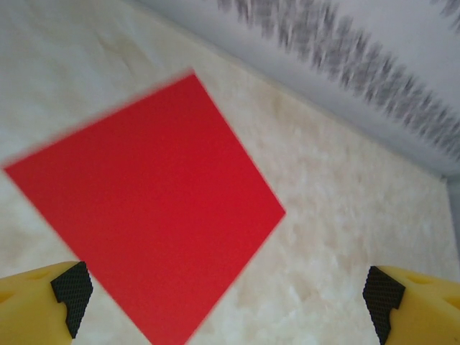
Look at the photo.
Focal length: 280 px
Right now, the red paper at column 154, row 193 is 0.162 m from the gripper tips.
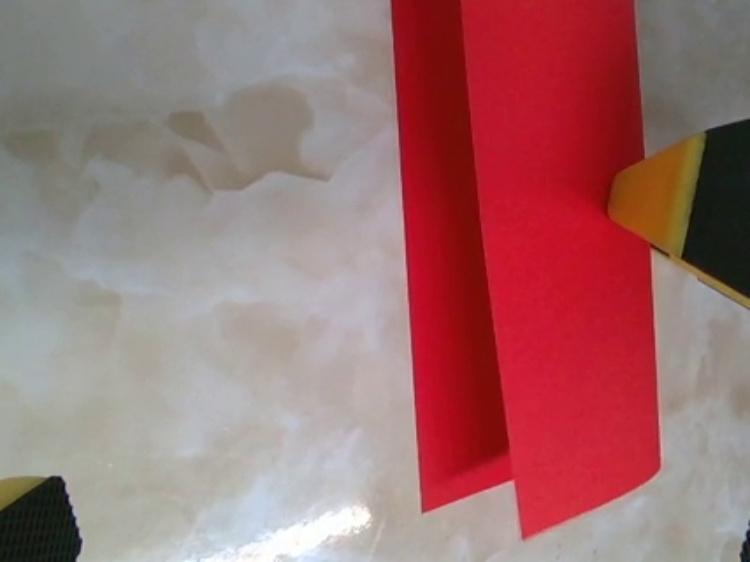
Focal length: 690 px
Right now, the red paper at column 531, row 317 is 0.122 m from the gripper tips.
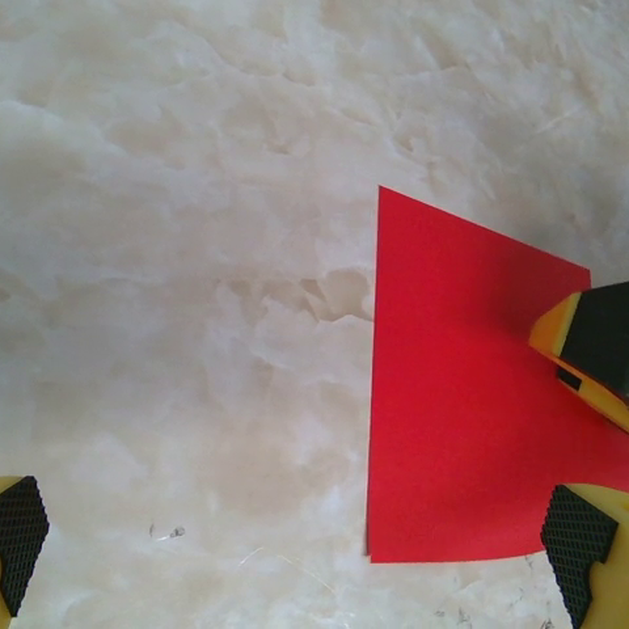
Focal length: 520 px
Right now, the red paper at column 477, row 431 is 0.212 m from the gripper tips.
